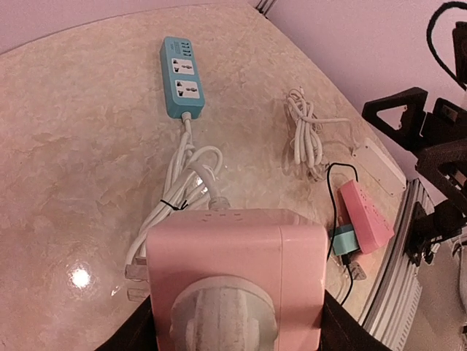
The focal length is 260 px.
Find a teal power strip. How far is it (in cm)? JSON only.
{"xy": [180, 77], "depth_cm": 36.1}
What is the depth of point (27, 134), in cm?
24.8
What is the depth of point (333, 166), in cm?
48.0
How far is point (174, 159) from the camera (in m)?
0.330
